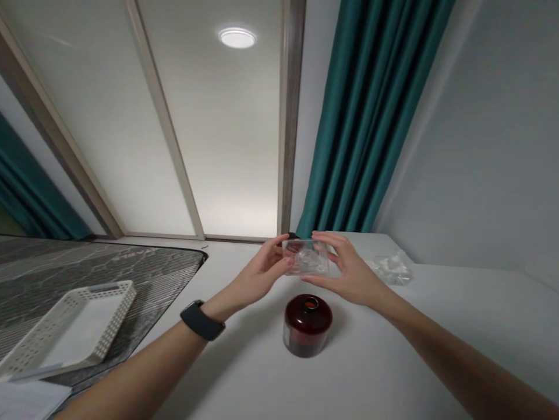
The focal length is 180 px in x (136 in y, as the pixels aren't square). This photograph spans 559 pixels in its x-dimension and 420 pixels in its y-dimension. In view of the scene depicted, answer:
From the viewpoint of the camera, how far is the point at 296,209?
4.395ft

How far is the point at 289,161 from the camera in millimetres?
1174

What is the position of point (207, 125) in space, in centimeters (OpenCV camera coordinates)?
(-47.0, -73.5, 120.3)

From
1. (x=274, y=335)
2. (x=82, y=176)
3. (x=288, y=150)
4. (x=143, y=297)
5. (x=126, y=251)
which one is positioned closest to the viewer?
(x=274, y=335)

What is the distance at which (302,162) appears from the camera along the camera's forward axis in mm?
1131

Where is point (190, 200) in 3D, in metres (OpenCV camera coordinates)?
(-0.789, -0.114, 1.619)

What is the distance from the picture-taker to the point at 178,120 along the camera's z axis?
1201 mm

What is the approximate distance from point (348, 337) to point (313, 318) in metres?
0.160

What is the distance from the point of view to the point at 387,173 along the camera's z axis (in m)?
1.047

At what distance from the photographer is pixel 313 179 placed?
1.111 metres

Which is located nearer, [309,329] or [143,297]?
[309,329]

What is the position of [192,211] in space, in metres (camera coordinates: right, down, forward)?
(-0.810, 0.014, 1.698)

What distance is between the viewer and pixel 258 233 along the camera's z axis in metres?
1.803

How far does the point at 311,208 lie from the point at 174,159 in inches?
44.35

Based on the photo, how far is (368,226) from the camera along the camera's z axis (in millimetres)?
1311

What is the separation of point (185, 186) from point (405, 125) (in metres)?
1.558

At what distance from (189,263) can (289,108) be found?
115.9cm

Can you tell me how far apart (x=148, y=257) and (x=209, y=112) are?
3.847 feet

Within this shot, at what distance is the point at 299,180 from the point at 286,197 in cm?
20.1

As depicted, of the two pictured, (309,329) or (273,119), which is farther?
(273,119)

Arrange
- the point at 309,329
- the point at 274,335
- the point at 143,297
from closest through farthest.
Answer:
1. the point at 309,329
2. the point at 274,335
3. the point at 143,297

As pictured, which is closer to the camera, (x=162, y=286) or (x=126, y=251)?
(x=162, y=286)

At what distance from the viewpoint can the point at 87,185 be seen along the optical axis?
5.031 feet
